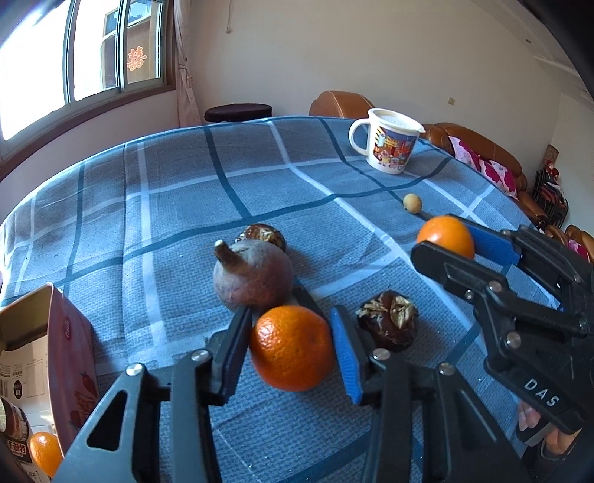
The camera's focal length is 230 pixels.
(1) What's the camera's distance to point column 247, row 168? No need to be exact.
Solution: 30 cm
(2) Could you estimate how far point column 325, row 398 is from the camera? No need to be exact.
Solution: 11 cm
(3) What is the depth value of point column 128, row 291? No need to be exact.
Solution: 15 cm
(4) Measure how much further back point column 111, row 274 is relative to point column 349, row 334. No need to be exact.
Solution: 7 cm
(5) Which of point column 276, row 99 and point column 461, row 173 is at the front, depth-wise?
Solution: Point column 461, row 173
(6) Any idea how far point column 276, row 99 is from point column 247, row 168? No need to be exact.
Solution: 220 cm
